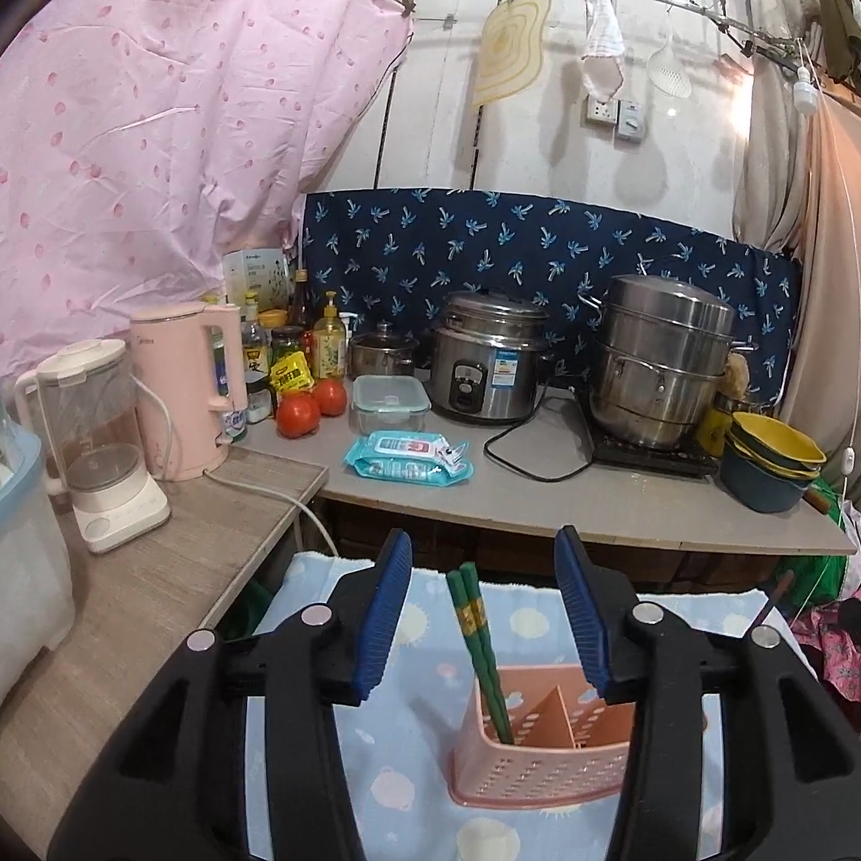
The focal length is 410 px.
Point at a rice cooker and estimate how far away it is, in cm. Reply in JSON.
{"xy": [489, 351], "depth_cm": 79.3}
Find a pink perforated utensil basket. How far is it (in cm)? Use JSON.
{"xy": [566, 754], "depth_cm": 17.2}
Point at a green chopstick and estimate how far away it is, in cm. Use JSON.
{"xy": [467, 569], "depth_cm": 20.8}
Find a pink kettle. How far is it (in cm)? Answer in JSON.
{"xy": [173, 354], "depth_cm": 42.0}
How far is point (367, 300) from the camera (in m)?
1.097
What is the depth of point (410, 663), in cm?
35.4
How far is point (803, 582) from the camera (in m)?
0.703
